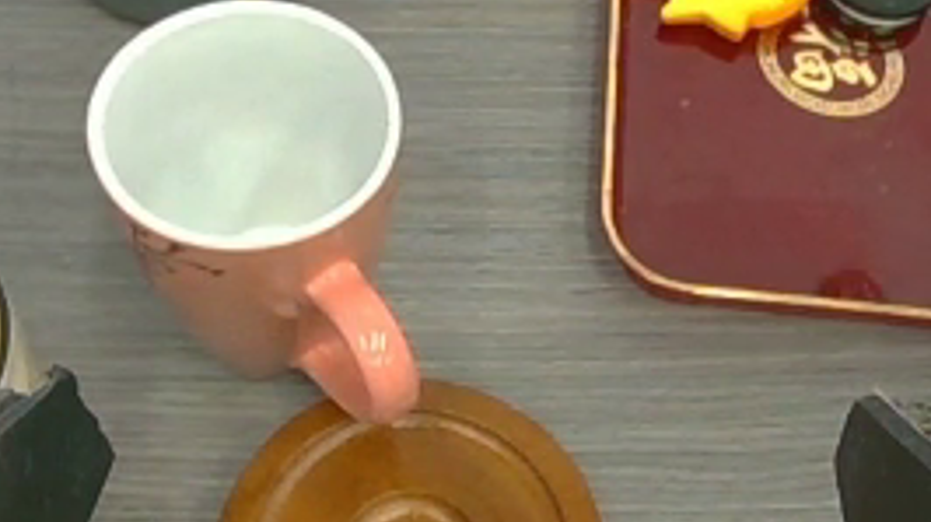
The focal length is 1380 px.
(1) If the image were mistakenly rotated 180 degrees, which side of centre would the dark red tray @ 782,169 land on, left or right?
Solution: left
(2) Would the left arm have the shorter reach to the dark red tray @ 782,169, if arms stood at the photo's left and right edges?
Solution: no
